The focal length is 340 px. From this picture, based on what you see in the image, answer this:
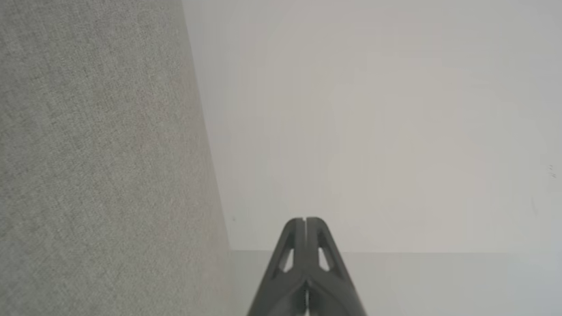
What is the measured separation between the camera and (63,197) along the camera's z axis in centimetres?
18.4

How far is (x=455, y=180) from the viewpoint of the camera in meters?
0.578

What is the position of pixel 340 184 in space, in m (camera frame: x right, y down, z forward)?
(0.114, 0.052, 0.633)

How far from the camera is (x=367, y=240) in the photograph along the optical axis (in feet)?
2.230

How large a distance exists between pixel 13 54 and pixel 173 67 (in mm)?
171

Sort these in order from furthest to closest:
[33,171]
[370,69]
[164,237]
[370,69], [164,237], [33,171]

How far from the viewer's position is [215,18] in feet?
1.762

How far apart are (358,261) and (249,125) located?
1.253 ft

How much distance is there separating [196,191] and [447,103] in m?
0.408

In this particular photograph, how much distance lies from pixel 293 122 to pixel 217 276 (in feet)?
0.950

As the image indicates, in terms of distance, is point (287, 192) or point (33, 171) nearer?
point (33, 171)

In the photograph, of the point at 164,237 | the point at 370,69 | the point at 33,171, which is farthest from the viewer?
the point at 370,69

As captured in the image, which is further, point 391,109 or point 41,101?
point 391,109

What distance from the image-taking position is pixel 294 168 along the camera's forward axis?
0.636m

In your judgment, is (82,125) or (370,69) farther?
(370,69)

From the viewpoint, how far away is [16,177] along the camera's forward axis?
160mm

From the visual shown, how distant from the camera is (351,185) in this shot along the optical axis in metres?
0.628

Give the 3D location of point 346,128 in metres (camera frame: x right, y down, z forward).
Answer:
(0.113, -0.051, 0.577)

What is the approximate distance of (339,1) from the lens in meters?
0.488

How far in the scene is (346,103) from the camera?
0.558 meters

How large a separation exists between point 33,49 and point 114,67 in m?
0.064

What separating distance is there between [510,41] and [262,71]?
375mm

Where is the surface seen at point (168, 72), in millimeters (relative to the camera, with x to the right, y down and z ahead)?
(-102, -78, 316)
